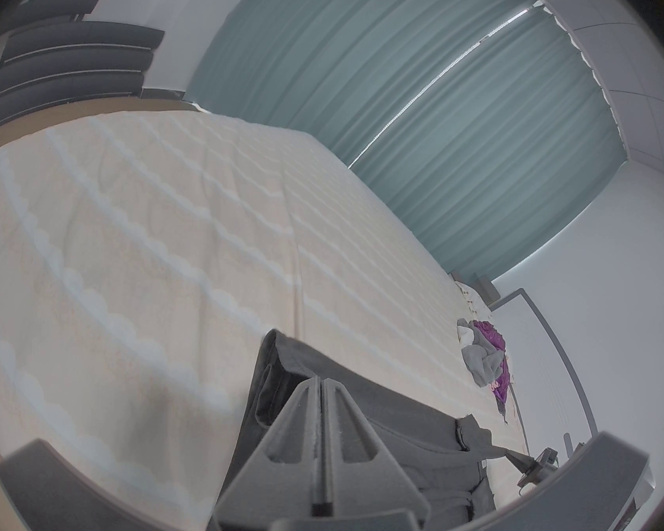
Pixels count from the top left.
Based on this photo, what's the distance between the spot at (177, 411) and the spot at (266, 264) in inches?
around 7in
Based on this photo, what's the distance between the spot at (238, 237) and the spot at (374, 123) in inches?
around 61in
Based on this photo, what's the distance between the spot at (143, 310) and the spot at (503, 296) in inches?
around 89in
